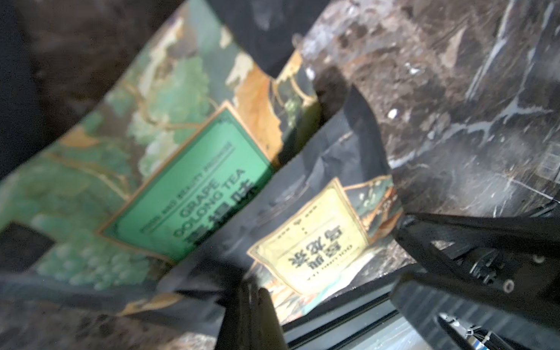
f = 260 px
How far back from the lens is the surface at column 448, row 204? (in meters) Approx. 0.190 m
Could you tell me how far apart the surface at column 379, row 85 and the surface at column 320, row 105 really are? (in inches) Approx. 1.1 in
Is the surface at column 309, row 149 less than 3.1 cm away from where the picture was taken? No
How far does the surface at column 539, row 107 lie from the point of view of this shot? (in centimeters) Approx. 21.1 cm
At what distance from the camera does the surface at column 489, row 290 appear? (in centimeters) Approx. 9.0 cm
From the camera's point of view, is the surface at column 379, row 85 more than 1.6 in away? Yes
